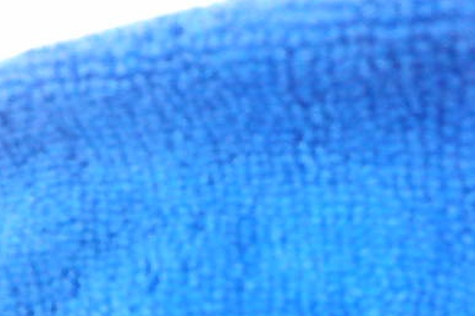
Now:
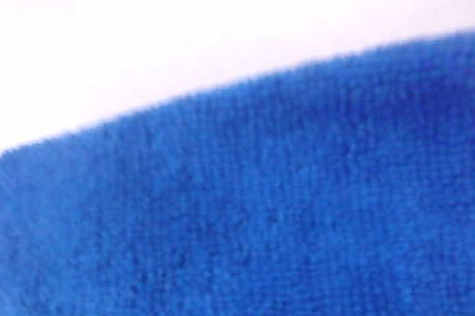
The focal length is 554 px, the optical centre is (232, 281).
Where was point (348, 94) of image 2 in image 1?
moved
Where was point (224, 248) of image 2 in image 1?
moved
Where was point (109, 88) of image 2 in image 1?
out of view
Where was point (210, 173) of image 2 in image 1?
moved
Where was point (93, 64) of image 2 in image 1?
out of view
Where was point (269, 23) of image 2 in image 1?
out of view
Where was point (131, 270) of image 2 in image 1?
moved
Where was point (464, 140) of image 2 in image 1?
moved
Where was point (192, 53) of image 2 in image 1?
out of view
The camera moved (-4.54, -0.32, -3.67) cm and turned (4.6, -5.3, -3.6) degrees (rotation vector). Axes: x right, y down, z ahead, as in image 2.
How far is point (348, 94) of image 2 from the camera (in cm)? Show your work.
Match in image 1: it moved, so can't triangulate
Depth ≈ 11.2 cm
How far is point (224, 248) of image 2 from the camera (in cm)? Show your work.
Match in image 1: it moved, so can't triangulate
Depth ≈ 11.6 cm
